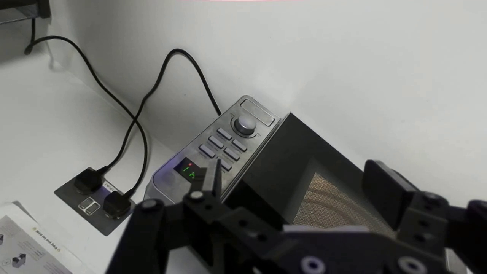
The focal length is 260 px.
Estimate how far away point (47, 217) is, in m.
0.513
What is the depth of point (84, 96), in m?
0.705
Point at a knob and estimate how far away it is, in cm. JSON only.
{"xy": [245, 125], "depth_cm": 39.1}
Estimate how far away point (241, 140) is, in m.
0.382
